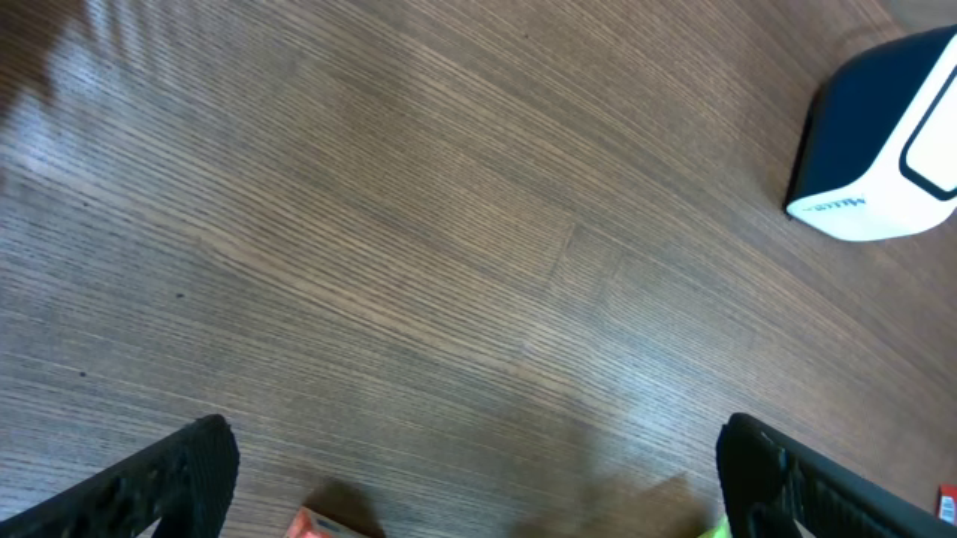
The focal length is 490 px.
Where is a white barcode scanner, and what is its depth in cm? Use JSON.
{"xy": [872, 192], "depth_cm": 29.4}
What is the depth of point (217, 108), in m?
0.21
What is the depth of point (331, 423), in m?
0.23
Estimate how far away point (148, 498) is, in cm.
7.1
